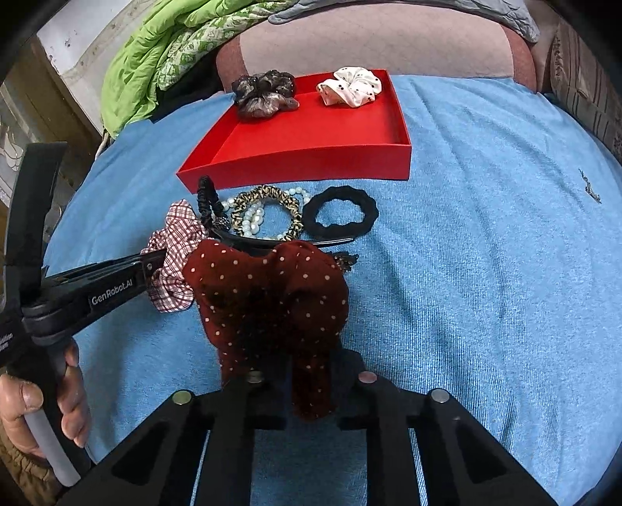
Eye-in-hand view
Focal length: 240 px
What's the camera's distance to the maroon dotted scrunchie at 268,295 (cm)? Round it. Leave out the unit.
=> 10
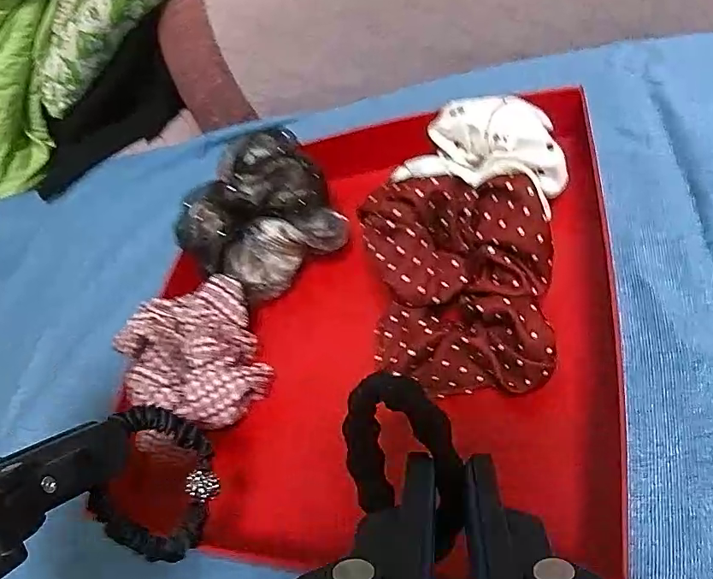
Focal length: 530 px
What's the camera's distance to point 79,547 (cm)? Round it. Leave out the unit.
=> 25
